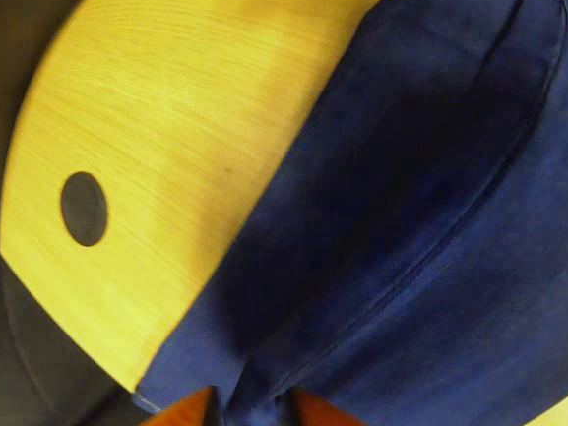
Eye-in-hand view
(1) For the spot at pixel [166, 160] and the blue jeans at pixel [450, 231], whose distance to the camera is larger? Use a full sentence.
Solution: Between the spot at pixel [166, 160] and the blue jeans at pixel [450, 231], the greater distance from the camera belongs to the spot at pixel [166, 160].
(2) what depth is the spot at pixel [304, 30] at
Use a full sentence.
Solution: The estimated depth of the spot at pixel [304, 30] from the camera is 4.7 inches.
(3) Say the depth of the yellow wooden tabletop at pixel [164, 133]. Use a full sentence.
Solution: The camera depth at the yellow wooden tabletop at pixel [164, 133] is 5.5 inches.
(4) The spot at pixel [220, 30] is how far from the camera? Use a full sentence.
Solution: In camera coordinates, the spot at pixel [220, 30] has a depth of 5.1 inches.
(5) In terms of distance to the camera, which is greater: the spot at pixel [138, 121] or the spot at pixel [386, 237]? Use a full sentence.
Solution: Comparing how far the spot at pixel [138, 121] and the spot at pixel [386, 237] are from the camera, the farther is the spot at pixel [138, 121].
(6) How far does the spot at pixel [490, 264] lie from the point of view of this shot? Use a full sentence.
Solution: The estimated depth of the spot at pixel [490, 264] from the camera is 4.3 inches.
(7) I want to know how far the spot at pixel [380, 317] is from the camera. Use a full sentence.
Solution: The spot at pixel [380, 317] has a depth from the camera of 4.7 inches.
